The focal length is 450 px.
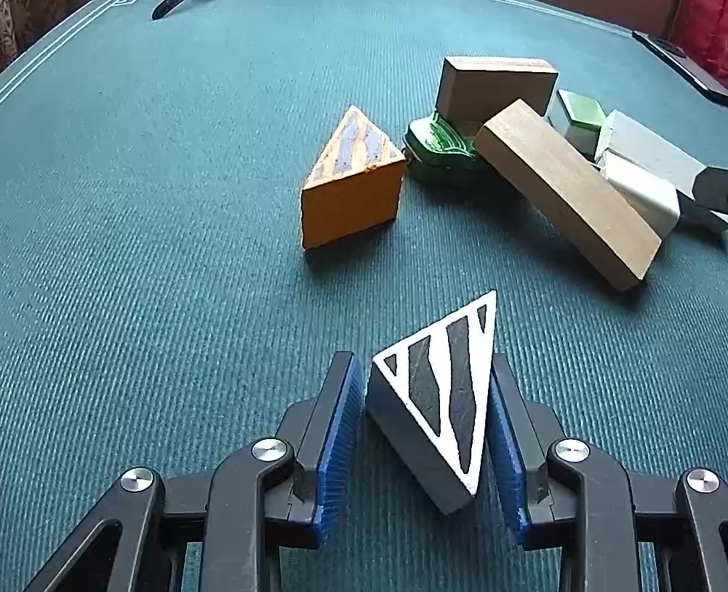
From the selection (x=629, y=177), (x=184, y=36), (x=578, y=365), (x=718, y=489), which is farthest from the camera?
(x=184, y=36)

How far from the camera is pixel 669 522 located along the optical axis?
6.0cm

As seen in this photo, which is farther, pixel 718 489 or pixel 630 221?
pixel 630 221

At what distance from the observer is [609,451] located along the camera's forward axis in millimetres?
124

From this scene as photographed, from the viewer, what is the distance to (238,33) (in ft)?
0.928

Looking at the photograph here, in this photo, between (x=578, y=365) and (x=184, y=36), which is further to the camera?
(x=184, y=36)

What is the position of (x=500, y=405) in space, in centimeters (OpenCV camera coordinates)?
(3.0, 2.5, 9.6)

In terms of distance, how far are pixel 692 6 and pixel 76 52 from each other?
0.769 meters

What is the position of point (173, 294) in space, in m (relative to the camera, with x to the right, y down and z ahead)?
(-0.067, 0.001, 0.148)

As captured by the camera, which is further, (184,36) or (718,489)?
(184,36)

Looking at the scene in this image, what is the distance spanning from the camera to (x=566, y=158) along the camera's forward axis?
0.165m

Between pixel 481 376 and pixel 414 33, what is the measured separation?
0.299 metres

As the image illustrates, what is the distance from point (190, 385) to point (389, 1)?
37.6 cm

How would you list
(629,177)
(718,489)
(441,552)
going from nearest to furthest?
1. (718,489)
2. (441,552)
3. (629,177)

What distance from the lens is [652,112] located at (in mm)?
278

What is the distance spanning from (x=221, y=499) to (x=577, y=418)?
112 mm

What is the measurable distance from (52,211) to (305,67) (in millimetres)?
173

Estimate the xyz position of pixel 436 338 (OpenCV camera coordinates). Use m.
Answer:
(0.018, 0.011, 0.109)

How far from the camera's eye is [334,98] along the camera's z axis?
23.0 cm

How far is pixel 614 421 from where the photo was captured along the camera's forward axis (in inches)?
5.12

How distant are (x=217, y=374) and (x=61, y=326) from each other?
0.065 m

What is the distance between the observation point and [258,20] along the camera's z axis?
0.981 feet

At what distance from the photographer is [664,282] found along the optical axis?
0.170 m
